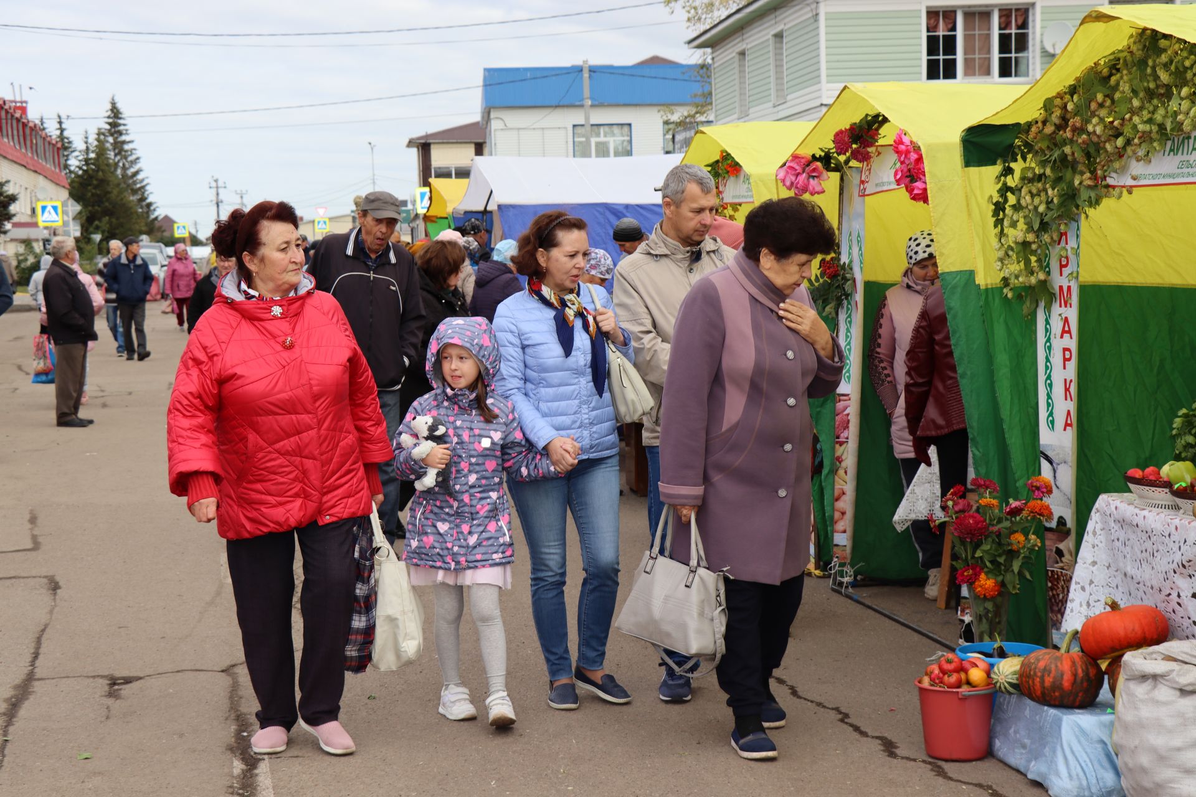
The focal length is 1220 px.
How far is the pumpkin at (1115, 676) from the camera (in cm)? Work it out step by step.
Edge pixels: (1121, 655), (1114, 698)
True size ≈ 14.8 cm
Size in the image = √((1121 − 1114)² + (698 − 655)²) = 44 px
Depth = focal length × true size / size in the image = 1220 × 14.8 / 44 = 410.4 cm
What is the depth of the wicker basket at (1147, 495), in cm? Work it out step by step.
Edge pixels: (1124, 477), (1178, 509)
True size ≈ 21.7 cm
Size in the image = √((1178 − 1124)² + (509 − 477)²) = 63 px
Depth = focal length × true size / size in the image = 1220 × 21.7 / 63 = 420.2 cm
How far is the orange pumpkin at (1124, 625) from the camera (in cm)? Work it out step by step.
Edge pixels: (1080, 645), (1165, 617)
True size ≈ 29.9 cm
Size in the image = √((1165 − 1080)² + (645 − 617)²) = 89 px
Depth = focal length × true size / size in the image = 1220 × 29.9 / 89 = 409.9 cm
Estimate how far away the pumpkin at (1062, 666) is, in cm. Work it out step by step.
Edge pixels: (1028, 698), (1094, 659)
True size ≈ 25.7 cm
Size in the image = √((1094 − 1028)² + (698 − 659)²) = 77 px
Depth = focal length × true size / size in the image = 1220 × 25.7 / 77 = 407.2 cm
